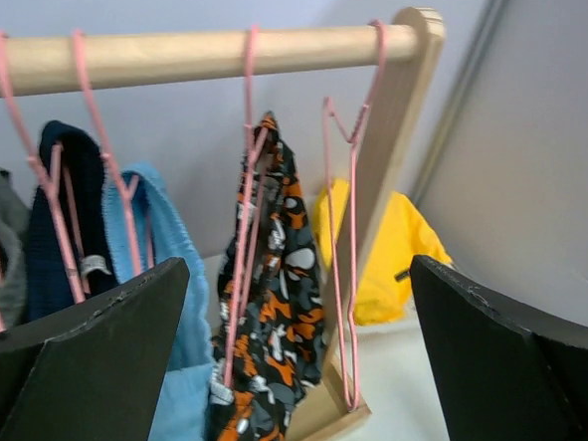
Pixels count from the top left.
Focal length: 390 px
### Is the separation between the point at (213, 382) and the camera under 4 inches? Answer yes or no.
No

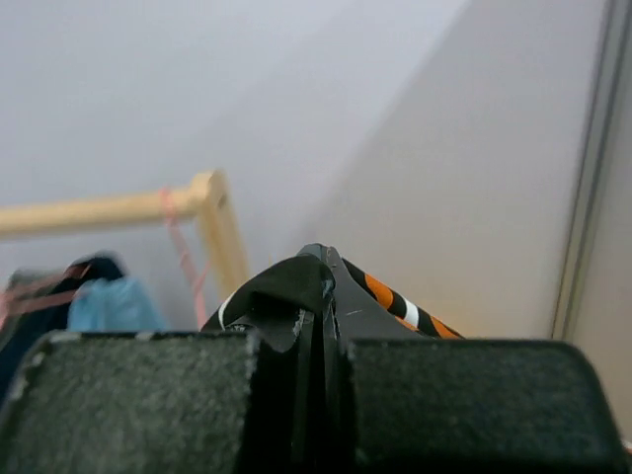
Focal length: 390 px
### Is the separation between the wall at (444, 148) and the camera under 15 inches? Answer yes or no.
No

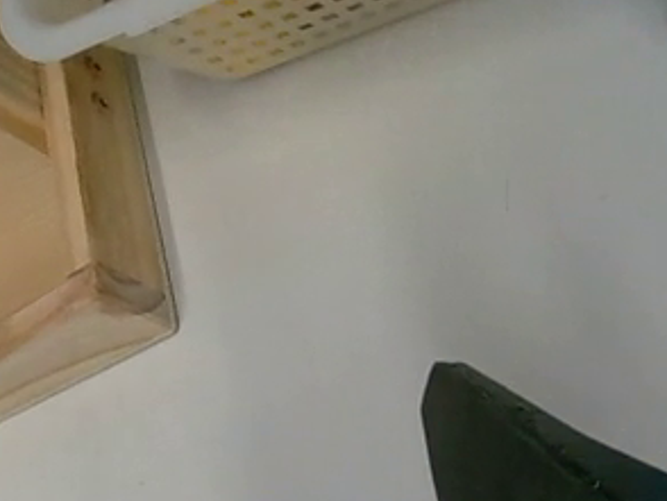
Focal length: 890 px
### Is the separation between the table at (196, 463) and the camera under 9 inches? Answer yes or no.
No

